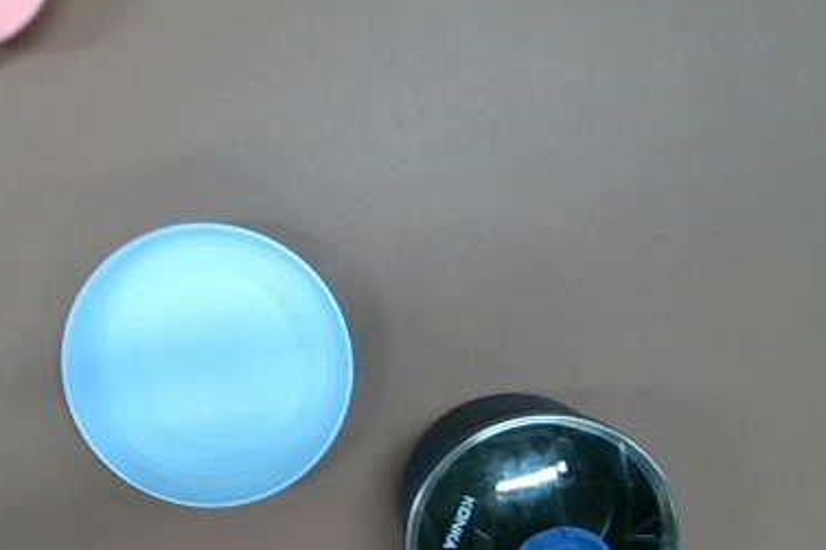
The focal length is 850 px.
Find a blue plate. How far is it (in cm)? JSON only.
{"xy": [204, 342], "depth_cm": 59.6}
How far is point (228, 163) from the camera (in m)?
0.580
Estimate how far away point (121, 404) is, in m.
0.600
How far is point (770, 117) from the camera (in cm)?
56.2
